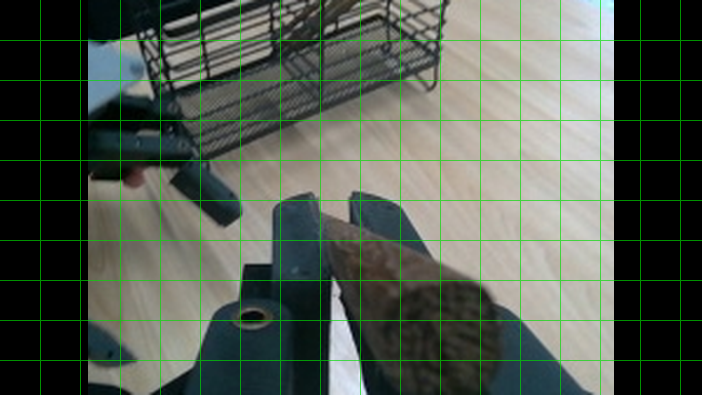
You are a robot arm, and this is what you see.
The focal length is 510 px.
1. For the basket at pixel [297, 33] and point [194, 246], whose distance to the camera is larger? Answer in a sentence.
The basket at pixel [297, 33] is farther.
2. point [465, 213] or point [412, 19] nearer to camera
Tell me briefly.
Point [465, 213], I think.
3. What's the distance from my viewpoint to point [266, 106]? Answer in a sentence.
That's 401 millimeters.
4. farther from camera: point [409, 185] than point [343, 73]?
No.
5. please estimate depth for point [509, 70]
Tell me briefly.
444 millimeters, roughly.
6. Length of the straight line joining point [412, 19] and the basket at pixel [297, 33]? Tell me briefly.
About 139 millimeters, straight-line.
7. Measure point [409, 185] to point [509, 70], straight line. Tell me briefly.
~162 millimeters
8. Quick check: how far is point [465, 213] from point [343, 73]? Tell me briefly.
170 millimeters or so.
